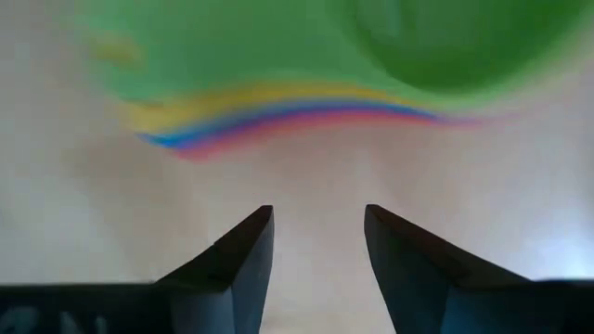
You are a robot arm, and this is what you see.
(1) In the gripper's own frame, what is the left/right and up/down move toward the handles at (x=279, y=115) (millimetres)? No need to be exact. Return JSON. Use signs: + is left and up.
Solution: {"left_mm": 18, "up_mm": 31}
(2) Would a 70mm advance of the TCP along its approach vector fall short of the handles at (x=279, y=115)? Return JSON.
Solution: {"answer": false}
